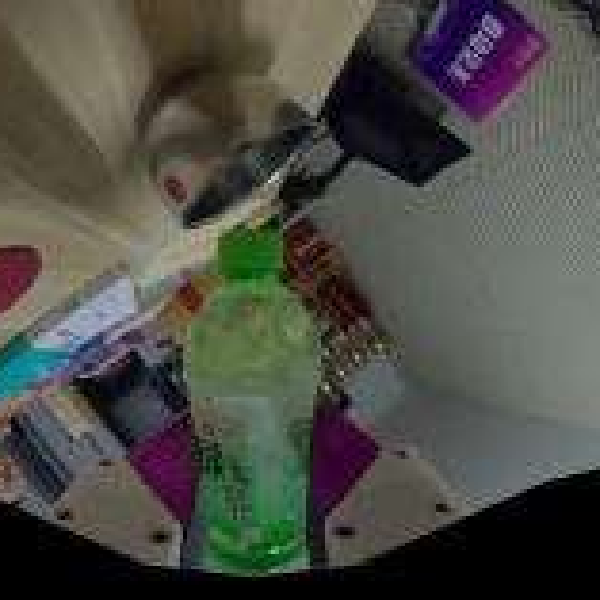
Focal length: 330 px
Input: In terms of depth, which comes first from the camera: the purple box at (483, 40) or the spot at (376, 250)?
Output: purple box at (483, 40)
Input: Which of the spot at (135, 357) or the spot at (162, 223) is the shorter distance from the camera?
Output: spot at (162, 223)
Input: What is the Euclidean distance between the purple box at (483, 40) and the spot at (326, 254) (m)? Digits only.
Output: 2.61
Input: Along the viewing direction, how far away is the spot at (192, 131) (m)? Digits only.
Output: 0.12
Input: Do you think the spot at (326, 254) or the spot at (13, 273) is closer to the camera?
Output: spot at (13, 273)
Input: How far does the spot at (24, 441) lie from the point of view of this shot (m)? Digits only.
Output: 2.58
